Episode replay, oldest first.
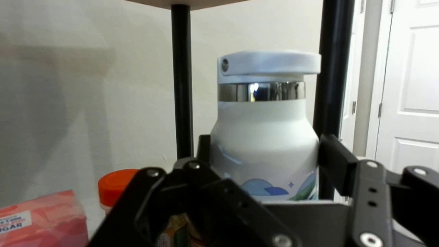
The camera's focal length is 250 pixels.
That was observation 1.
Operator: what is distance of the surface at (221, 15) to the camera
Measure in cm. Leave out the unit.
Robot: 66.9
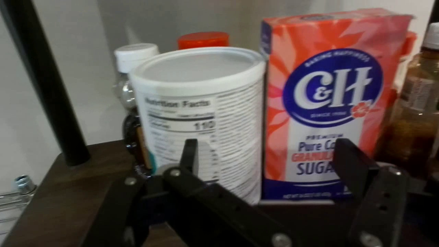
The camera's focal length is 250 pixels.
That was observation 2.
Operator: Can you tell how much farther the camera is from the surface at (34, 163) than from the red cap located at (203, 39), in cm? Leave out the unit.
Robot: 22.9
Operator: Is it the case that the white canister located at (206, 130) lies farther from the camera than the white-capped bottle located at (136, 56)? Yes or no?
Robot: No
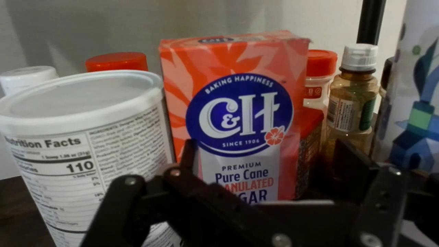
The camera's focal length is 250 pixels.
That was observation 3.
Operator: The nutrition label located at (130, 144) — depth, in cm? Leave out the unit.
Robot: 14.7
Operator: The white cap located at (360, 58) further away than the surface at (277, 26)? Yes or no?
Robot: No
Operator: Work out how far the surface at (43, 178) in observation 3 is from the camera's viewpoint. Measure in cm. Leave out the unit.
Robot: 14.0
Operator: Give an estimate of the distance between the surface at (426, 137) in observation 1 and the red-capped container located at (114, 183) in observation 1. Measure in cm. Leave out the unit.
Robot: 225.5
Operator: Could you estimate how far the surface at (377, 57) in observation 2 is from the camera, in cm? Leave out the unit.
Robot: 18.0
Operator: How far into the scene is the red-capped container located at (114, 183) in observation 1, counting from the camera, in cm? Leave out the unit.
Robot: 25.7
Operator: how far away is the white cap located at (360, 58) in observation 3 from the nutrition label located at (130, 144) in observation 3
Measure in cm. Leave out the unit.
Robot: 21.0
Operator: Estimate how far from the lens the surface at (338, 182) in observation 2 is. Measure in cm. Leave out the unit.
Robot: 23.5
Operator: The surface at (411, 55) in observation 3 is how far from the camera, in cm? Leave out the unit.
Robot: 12.6
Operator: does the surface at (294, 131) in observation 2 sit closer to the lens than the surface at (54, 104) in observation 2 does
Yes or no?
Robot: Yes
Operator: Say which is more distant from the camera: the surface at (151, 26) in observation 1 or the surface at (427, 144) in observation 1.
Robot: surface at (427, 144) in observation 1
